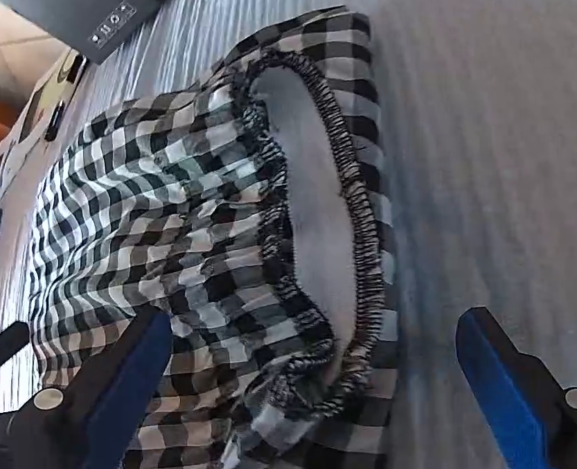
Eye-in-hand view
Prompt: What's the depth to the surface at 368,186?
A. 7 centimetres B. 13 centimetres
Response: B

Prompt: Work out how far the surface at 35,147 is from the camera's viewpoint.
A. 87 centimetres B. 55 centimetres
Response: B

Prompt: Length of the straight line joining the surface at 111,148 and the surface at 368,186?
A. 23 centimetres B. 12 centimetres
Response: B

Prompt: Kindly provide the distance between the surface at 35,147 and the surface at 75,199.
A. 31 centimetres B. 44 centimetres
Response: B

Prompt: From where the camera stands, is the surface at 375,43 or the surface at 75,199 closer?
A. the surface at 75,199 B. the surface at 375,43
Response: B

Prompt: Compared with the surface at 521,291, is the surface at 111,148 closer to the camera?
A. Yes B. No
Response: B

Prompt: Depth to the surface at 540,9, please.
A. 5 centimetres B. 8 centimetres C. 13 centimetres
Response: C

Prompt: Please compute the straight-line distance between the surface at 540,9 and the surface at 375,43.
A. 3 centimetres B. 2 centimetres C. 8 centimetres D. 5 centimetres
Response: C

